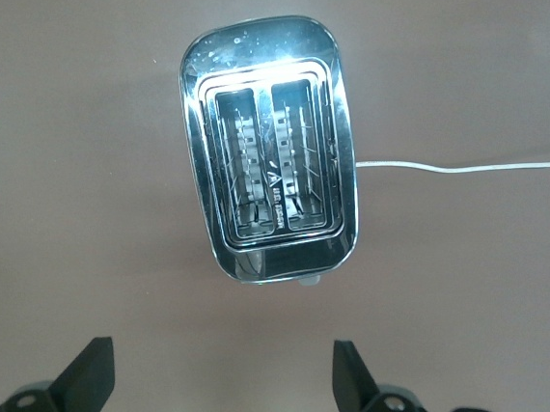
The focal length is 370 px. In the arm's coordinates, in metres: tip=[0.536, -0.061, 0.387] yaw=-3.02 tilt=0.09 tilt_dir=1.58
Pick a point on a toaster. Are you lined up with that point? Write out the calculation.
Toaster: pixel (268, 143)
Going straight down, the gripper lands at: (240, 229)
Gap right in the image: about 0.028 m
Gap up in the image: about 0.083 m
Image right, in the arm's axes = (cos(yaw), sin(yaw)) = (cos(-3.02), sin(-3.02)) = (-0.993, -0.121)
Image up, in the arm's axes = (-sin(yaw), cos(yaw)) = (0.121, -0.993)
Move = gap right * image right + gap up * image up = 0.028 * (-0.993, -0.121) + 0.083 * (0.121, -0.993) = (-0.018, -0.086) m
Goal = tip + move = (0.536, -0.061) + (-0.018, -0.086) = (0.518, -0.147) m
Distance to move = sqrt((-0.018)^2 + (-0.086)^2) = 0.088 m
Lined up (within 0.02 m)? 0.088 >= 0.02, so no
